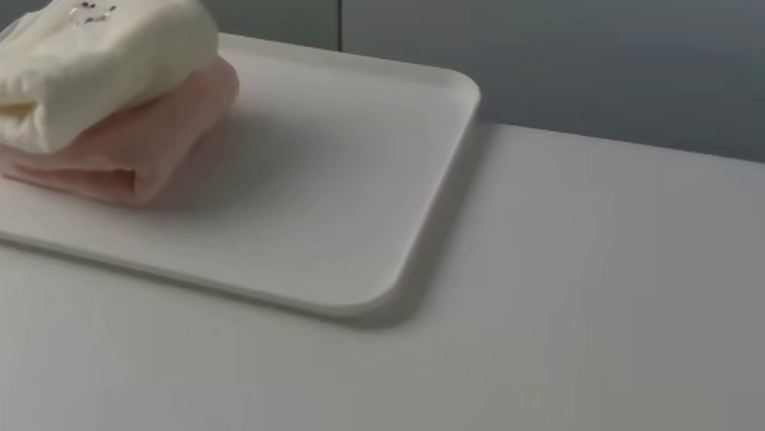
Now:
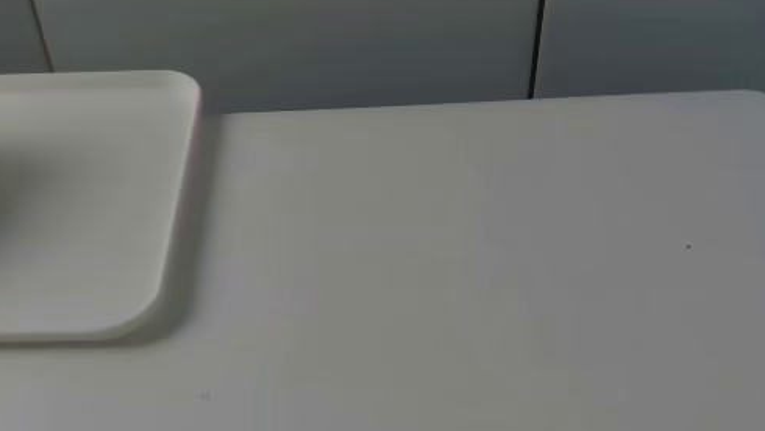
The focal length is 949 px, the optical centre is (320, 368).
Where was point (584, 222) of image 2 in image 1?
out of view
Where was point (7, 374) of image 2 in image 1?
[240, 324]
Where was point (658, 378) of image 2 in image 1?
out of view
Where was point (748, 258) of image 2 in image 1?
out of view
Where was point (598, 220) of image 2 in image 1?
out of view
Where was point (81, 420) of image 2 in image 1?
[297, 385]
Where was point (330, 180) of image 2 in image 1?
[591, 211]
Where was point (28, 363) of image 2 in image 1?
[261, 319]
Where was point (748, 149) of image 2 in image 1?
out of view
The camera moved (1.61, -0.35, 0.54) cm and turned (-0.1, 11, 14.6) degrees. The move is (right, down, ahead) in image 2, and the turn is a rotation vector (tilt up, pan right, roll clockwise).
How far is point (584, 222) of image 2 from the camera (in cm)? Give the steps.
In image 1: out of view, so can't triangulate
Depth by eye ≈ 56.1 cm
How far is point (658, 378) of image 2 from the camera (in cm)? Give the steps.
In image 1: out of view, so can't triangulate
Depth by eye ≈ 47.9 cm
